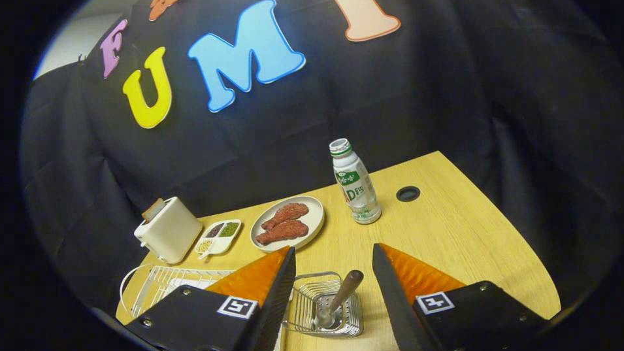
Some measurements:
Would you mind estimating how wide the upright drink bottle is?
A) 8.5 cm
B) 5.6 cm
=> B) 5.6 cm
depth of the wooden table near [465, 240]
A) 90.2 cm
B) 14.6 cm
C) 26.8 cm
D) 49.2 cm
=> C) 26.8 cm
Find which of the white toaster and the upright drink bottle lies farther from the camera.
A) the upright drink bottle
B) the white toaster
=> B) the white toaster
